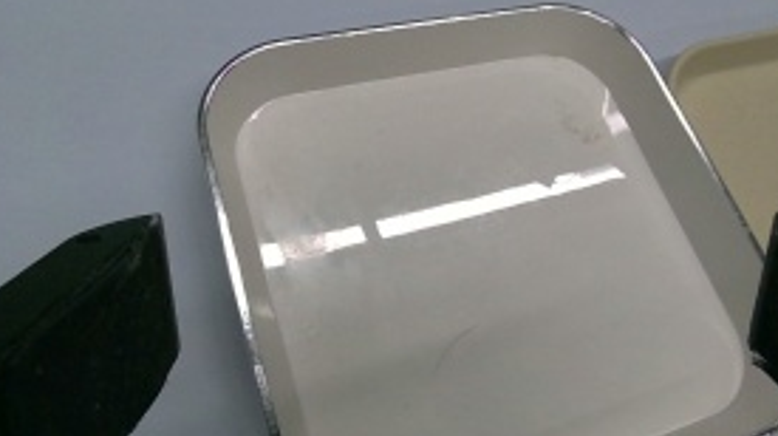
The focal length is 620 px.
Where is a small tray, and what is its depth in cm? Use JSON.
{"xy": [493, 253], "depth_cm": 18.9}
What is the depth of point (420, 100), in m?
0.21
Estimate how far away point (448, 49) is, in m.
0.21
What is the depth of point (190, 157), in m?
0.18
